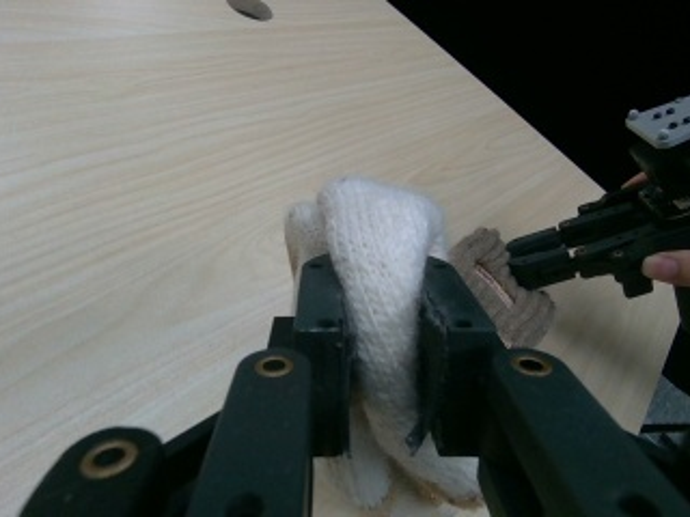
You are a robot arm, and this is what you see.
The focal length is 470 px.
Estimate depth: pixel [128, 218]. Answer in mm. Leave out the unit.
268
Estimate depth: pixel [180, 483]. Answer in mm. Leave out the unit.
64
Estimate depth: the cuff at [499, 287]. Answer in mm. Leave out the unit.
325
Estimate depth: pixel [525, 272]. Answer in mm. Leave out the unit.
322
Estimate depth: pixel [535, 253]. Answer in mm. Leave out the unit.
330
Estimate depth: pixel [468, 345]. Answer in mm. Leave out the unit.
77
